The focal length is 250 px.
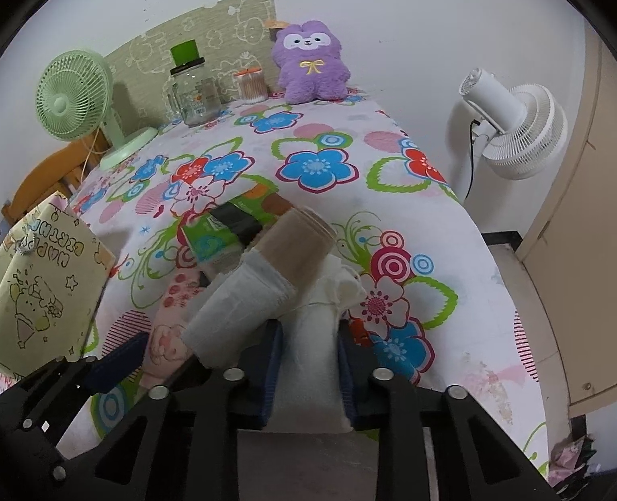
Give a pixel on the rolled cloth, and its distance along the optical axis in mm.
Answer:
(261,287), 109 mm

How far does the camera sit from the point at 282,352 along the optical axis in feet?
0.325

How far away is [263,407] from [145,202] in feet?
0.949

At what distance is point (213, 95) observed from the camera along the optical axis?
400 mm

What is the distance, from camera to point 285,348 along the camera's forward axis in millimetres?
100

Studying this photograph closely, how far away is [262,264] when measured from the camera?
113 mm

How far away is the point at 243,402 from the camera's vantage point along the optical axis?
0.206 ft

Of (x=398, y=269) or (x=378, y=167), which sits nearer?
(x=398, y=269)

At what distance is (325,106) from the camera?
0.379 metres

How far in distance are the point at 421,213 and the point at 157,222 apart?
25.0 centimetres

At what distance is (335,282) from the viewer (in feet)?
0.365

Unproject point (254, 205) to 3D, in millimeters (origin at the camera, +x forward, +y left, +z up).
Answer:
(165, 37, 31)

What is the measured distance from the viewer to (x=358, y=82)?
0.494 metres

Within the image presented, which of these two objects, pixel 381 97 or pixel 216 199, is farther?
pixel 381 97

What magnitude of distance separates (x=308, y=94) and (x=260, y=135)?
0.522ft

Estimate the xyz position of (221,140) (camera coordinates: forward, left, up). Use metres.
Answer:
(0.332, 0.130, 0.167)

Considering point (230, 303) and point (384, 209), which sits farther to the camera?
point (384, 209)

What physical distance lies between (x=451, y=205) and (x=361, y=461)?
0.653ft

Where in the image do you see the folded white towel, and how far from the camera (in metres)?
[309, 352], 0.097 metres
